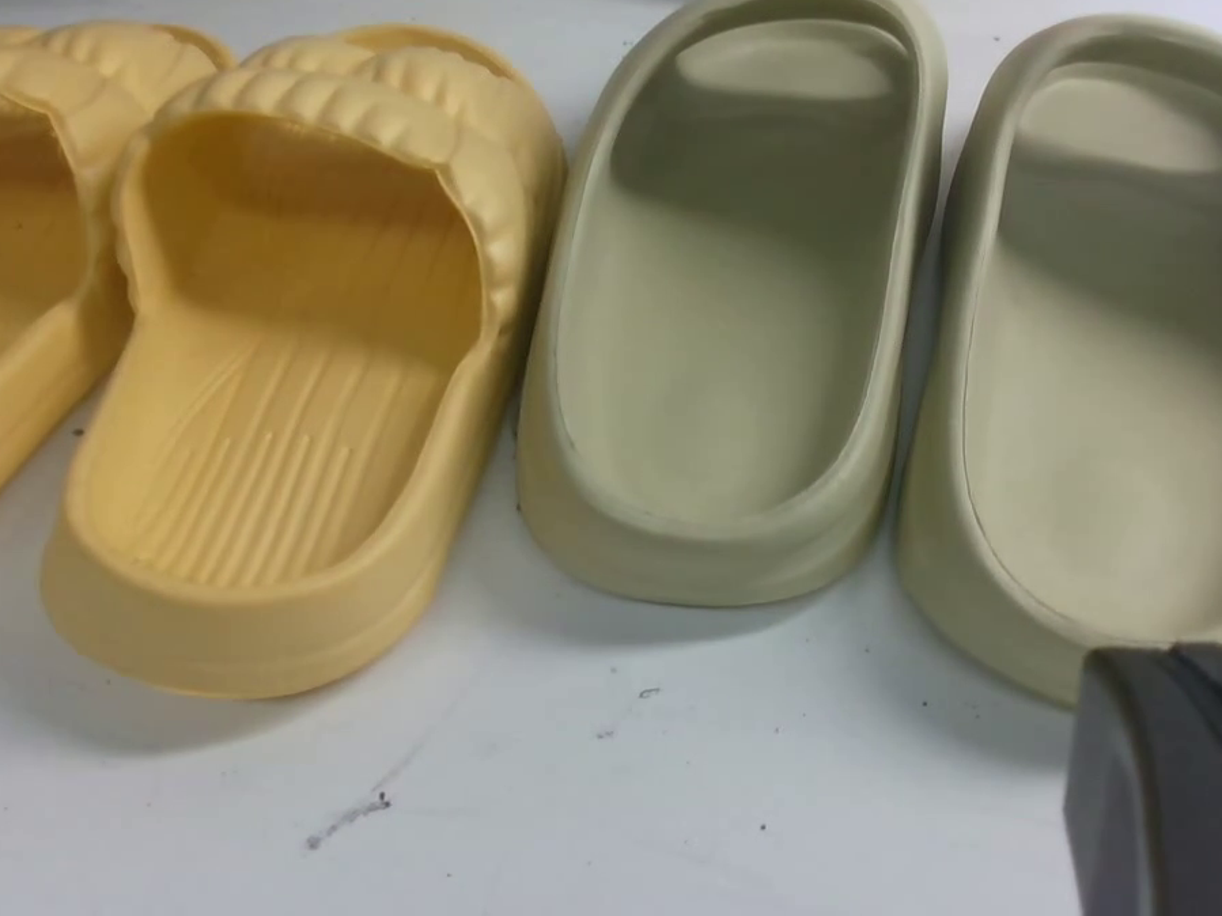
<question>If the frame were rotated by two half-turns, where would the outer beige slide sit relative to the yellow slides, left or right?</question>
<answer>right</answer>
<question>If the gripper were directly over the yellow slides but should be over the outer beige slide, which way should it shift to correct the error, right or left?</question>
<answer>right</answer>
